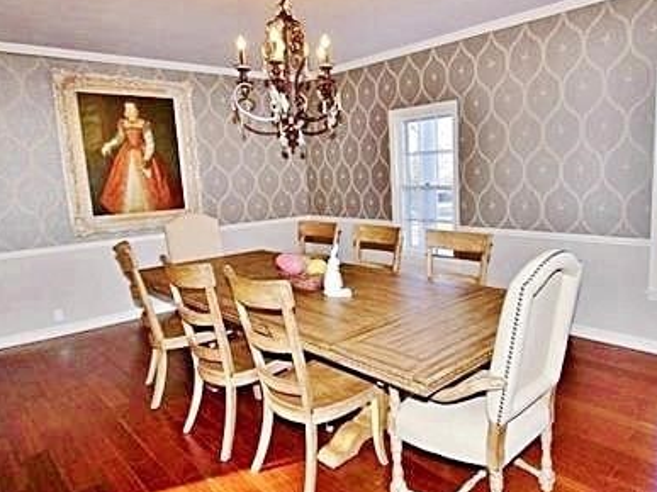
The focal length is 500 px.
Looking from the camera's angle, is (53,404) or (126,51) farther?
(126,51)

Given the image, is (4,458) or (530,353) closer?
(530,353)

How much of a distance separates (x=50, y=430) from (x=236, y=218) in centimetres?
303

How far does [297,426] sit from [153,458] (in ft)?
2.34

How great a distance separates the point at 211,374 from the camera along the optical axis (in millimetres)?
2642

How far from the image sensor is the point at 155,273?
3451mm

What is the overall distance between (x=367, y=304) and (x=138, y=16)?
272 centimetres

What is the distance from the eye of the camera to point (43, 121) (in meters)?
4.63

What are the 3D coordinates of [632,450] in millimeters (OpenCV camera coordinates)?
(1445, 976, 2205)

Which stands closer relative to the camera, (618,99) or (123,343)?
(618,99)

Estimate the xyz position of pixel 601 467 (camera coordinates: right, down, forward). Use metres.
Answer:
(1.23, 1.00, 2.11)

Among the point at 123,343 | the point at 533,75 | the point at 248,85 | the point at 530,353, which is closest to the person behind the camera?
the point at 530,353

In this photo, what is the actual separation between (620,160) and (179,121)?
405cm

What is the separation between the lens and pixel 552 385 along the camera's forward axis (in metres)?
1.84

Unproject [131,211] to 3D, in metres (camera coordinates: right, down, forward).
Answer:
(-1.82, -0.33, 5.04)

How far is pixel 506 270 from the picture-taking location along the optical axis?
4122mm

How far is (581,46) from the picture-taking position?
3354 millimetres

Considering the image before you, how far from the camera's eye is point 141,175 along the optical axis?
5053 millimetres

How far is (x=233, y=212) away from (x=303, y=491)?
12.7ft

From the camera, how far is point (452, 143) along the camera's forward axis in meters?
4.41

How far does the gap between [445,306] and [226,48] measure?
339cm

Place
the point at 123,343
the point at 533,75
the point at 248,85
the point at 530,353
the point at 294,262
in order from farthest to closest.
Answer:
the point at 123,343, the point at 533,75, the point at 294,262, the point at 248,85, the point at 530,353

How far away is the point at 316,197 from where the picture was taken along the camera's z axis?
6135 millimetres
